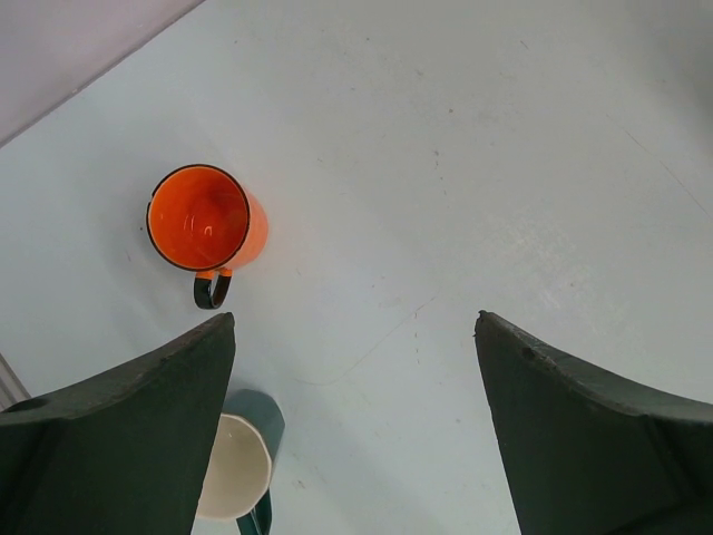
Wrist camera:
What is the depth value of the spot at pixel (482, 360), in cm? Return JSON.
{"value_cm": 14.1}
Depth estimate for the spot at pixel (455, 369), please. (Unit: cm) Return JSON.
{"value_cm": 43.7}
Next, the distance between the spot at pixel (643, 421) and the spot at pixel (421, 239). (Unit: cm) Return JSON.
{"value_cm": 38.3}
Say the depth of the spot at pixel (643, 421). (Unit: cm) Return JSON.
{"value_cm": 6.1}
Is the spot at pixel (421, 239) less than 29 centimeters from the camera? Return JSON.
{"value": false}
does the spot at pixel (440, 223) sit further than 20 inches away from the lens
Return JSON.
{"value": false}
